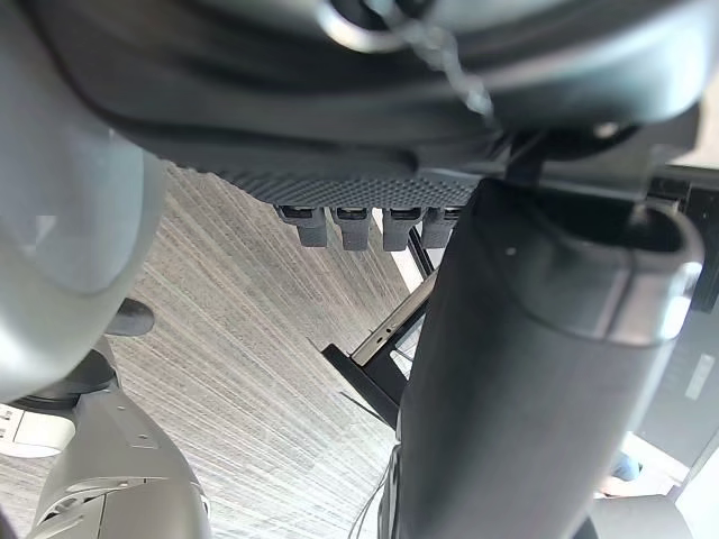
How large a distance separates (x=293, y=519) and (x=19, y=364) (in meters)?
1.371

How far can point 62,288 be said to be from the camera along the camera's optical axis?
3.80 inches

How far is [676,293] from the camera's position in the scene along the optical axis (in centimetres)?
4.0

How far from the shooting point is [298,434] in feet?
3.444

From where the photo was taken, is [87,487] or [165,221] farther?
[165,221]

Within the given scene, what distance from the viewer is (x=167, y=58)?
42mm

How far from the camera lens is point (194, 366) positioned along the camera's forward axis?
2.540ft

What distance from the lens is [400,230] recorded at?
0.119 meters

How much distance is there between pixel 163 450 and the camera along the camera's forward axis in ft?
0.915

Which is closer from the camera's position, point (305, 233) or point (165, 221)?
point (305, 233)

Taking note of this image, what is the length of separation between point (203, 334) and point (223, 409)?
0.228 m

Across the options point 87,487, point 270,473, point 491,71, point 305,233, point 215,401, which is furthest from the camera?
point 270,473

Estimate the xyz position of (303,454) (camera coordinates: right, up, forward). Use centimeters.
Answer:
(-23.0, -54.5, 109.8)

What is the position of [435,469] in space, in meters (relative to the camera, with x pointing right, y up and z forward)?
(0.011, -0.033, 0.061)

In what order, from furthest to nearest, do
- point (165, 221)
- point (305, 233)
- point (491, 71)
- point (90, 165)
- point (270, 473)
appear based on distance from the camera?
point (270, 473), point (165, 221), point (305, 233), point (90, 165), point (491, 71)

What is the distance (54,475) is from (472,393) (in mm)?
351

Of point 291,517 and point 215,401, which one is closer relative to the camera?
point 215,401

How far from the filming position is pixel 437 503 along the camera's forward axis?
63mm

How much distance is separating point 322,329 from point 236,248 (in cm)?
34.2

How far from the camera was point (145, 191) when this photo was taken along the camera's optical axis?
0.380 feet

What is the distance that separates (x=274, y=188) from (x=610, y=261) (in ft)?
0.214

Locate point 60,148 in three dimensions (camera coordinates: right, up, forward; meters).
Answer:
(-0.077, 0.034, 0.081)

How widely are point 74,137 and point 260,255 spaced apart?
2.349 ft
